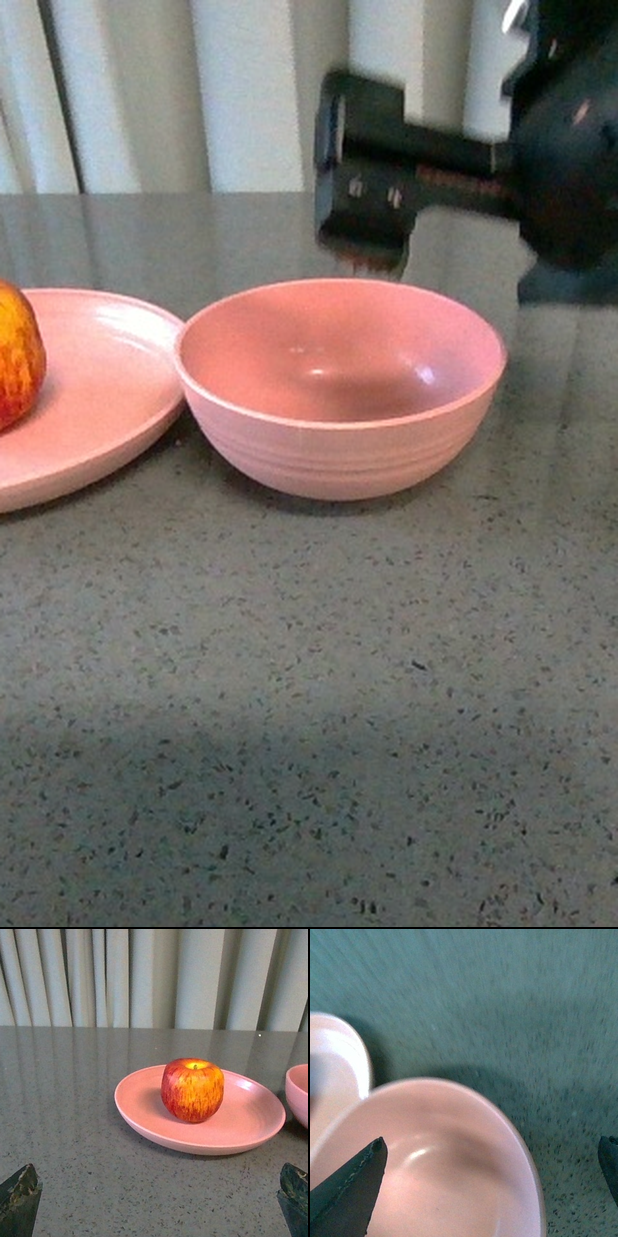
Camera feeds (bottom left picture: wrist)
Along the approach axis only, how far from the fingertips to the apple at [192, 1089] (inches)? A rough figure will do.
7in
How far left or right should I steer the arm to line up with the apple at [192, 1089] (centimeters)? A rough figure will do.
right by 6cm
